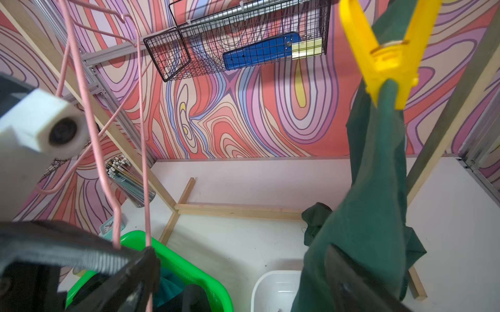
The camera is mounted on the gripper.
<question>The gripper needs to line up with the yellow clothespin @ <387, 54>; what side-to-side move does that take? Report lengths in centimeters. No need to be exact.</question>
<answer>right: 5 centimeters</answer>
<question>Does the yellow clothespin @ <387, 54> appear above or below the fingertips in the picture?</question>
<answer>above</answer>
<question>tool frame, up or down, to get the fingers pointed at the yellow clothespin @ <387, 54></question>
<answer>up</answer>
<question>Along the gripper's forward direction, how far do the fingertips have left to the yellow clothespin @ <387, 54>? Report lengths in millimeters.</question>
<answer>17 millimeters</answer>
